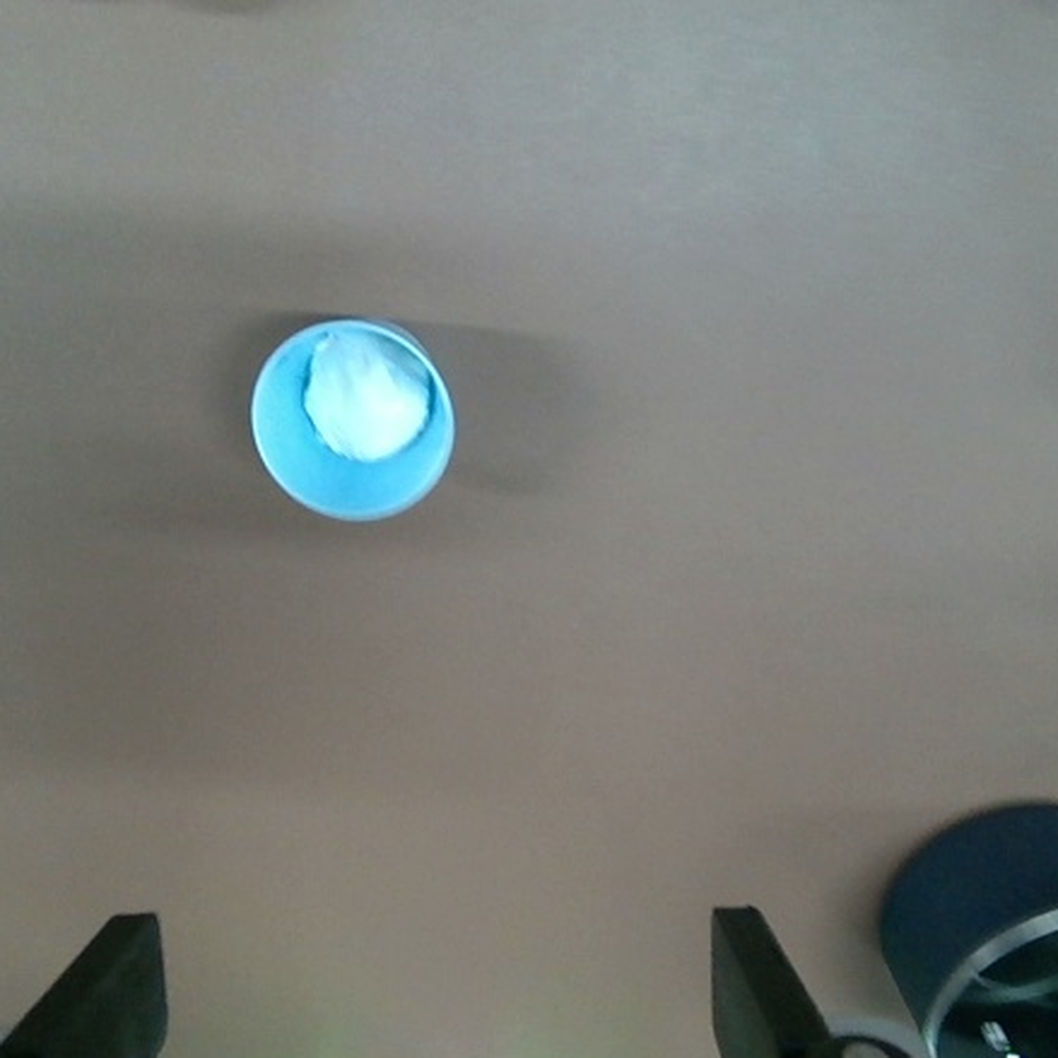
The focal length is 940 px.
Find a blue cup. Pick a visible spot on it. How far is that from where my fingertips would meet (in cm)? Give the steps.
Where the fingertips would meet: at (441, 921), depth: about 16.4 cm
Blue cup: at (348, 488), depth: about 39.8 cm
Ahead = object depth - fingertip depth = 39.8 - 16.4 = 23.4 cm
Right of the fingertips: about -5.5 cm
Down from the fingertips: about -10.0 cm
Straight-line distance = sqrt(ahead^2 + right^2 + down^2) = sqrt(23.4^2 + (-5.5)^2 + (-10.0)^2) = 26.0 cm
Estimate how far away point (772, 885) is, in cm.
55.4
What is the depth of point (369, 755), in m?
0.518
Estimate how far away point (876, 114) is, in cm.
38.5
